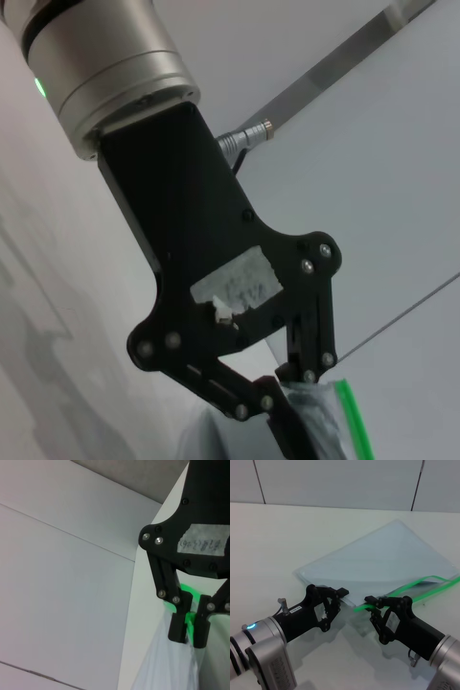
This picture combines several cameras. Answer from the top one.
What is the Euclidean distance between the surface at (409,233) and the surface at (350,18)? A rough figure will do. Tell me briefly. Just about 356 mm.
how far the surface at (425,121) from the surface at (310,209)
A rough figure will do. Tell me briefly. Roughly 171 mm.
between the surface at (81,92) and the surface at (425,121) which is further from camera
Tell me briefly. the surface at (425,121)
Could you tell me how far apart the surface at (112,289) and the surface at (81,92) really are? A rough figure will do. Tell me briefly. About 143 mm, straight-line.
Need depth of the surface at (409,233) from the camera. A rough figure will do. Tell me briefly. Looks like 629 mm.
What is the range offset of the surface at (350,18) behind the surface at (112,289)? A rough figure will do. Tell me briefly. 514 mm, approximately.
